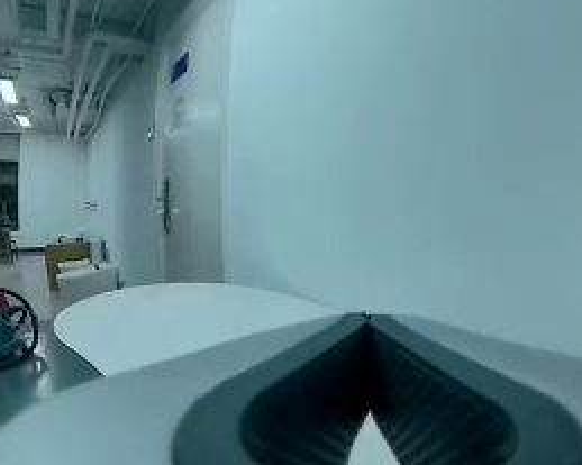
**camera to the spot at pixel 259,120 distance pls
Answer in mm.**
1093

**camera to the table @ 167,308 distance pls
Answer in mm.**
951

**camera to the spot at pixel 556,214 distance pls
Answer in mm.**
441

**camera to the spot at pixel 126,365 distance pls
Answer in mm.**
650

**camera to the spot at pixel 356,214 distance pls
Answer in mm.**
798

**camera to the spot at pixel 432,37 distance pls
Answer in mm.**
560

